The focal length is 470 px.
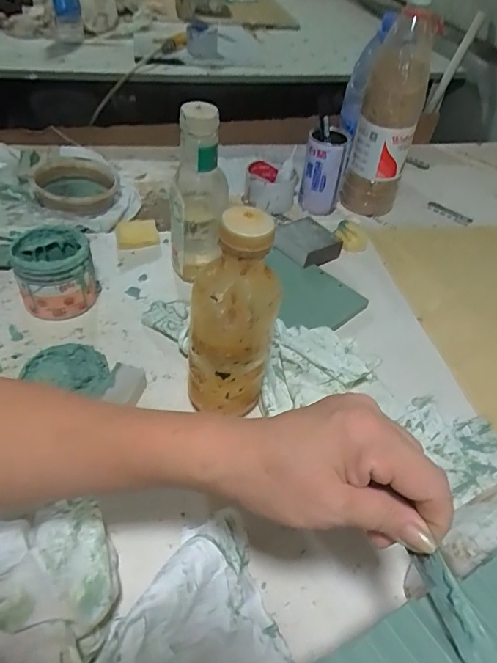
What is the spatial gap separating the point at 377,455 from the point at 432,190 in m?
0.780

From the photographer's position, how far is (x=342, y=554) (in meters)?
0.381

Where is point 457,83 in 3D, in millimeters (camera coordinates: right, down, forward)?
(625, -739, 1418)

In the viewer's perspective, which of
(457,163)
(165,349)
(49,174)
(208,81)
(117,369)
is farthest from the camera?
(208,81)

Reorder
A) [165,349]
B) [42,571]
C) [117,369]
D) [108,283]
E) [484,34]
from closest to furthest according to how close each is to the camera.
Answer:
[42,571] < [117,369] < [165,349] < [108,283] < [484,34]

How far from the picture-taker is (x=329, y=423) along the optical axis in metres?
0.234

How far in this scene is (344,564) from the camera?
1.236ft

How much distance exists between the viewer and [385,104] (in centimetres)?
67.1

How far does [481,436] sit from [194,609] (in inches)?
12.35

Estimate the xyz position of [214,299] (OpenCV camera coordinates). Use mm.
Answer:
(-25, -24, 354)

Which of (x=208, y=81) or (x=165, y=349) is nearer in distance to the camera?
(x=165, y=349)

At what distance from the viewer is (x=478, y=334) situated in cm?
57.1

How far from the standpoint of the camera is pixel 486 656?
0.716 ft

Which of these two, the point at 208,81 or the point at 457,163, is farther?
the point at 208,81

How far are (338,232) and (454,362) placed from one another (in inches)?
9.48

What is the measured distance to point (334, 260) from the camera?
2.152 feet

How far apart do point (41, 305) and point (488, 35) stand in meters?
1.455

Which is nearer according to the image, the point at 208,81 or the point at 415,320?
the point at 415,320

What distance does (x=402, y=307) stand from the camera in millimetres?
600

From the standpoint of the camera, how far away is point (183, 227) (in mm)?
554

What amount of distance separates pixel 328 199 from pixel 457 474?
0.498 m

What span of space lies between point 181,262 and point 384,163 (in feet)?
1.203

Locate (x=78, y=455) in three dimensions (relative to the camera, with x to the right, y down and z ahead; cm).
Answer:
(-9.1, 6.7, 25.5)
